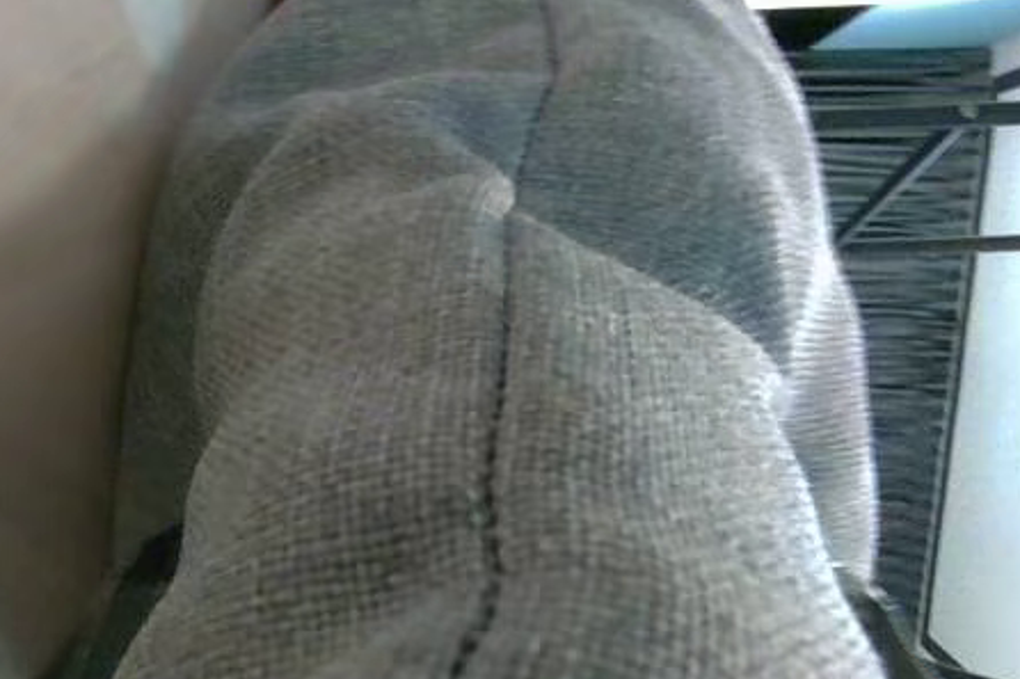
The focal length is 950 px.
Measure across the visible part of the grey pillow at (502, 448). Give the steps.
Physical span ≈ 9.2 cm
Edges: (124, 448), (870, 448)
Span in pixels = 870 - 124 = 746 px
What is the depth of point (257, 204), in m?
0.092
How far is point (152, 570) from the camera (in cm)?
8.2
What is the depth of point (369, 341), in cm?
6.9
